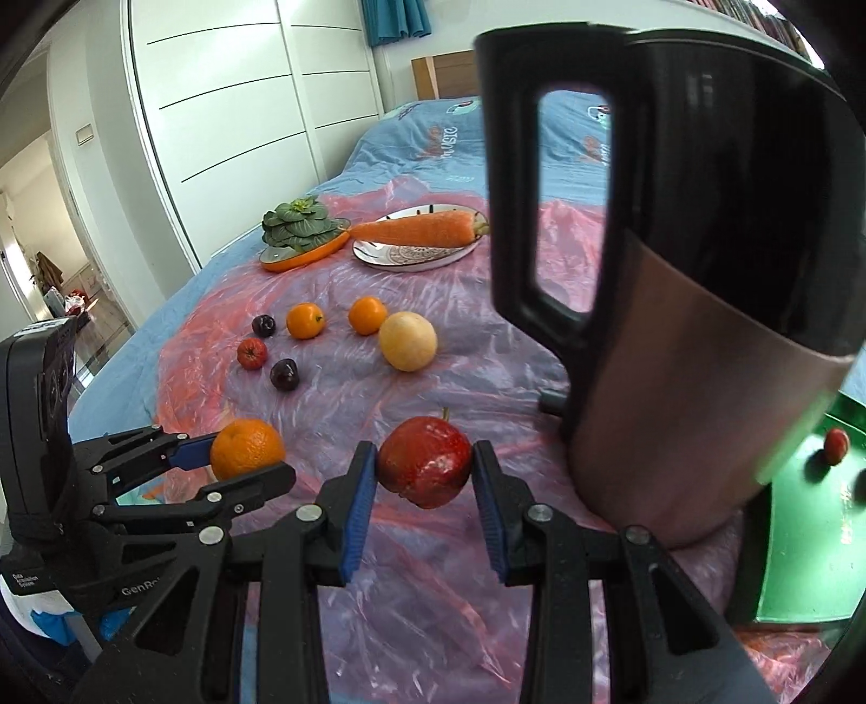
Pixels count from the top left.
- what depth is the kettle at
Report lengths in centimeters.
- 8.6 cm
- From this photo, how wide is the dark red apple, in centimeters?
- 3.2 cm
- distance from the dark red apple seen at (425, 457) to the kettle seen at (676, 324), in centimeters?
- 9.5 cm
